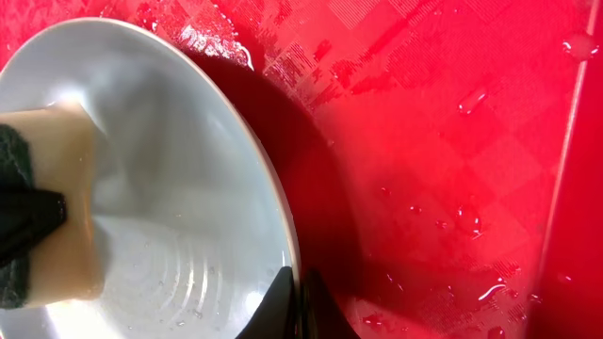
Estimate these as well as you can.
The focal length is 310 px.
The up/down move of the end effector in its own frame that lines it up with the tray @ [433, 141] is 0.04 m up.
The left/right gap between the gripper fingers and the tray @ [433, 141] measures 0.04 m to the right.
